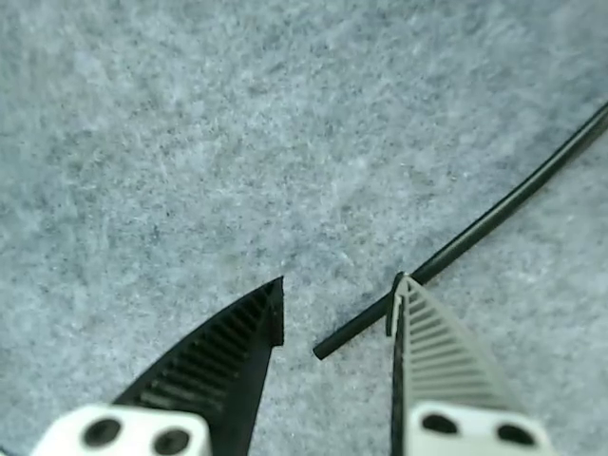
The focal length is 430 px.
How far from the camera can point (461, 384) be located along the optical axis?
86mm

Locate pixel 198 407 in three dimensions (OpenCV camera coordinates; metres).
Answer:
(-0.020, 0.034, 0.081)

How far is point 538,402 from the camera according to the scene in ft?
0.515

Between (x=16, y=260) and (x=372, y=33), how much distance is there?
0.142 metres

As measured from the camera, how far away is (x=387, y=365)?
157mm

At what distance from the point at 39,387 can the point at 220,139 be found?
0.132 metres

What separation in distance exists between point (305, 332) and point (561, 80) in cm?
11.1

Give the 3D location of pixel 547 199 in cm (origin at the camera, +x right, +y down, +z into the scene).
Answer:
(7.4, -0.8, 13.0)

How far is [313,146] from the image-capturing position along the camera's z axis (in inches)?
5.11

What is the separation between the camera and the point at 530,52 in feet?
0.379

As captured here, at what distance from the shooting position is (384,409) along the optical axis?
0.539 feet

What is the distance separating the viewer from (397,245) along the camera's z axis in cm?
13.9

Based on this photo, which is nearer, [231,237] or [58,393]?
[231,237]

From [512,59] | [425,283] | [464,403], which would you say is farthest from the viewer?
[425,283]

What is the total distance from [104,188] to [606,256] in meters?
0.162

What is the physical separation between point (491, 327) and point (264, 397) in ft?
0.288

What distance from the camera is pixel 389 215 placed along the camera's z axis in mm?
136

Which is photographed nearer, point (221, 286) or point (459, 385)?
point (459, 385)

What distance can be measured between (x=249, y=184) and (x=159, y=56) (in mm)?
45

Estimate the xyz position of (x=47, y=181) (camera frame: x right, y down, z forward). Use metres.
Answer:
(-0.084, -0.015, 0.142)

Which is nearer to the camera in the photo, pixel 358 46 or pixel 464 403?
pixel 464 403

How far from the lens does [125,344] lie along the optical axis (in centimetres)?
16.3

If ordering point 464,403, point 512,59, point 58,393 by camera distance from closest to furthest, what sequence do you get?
point 464,403, point 512,59, point 58,393
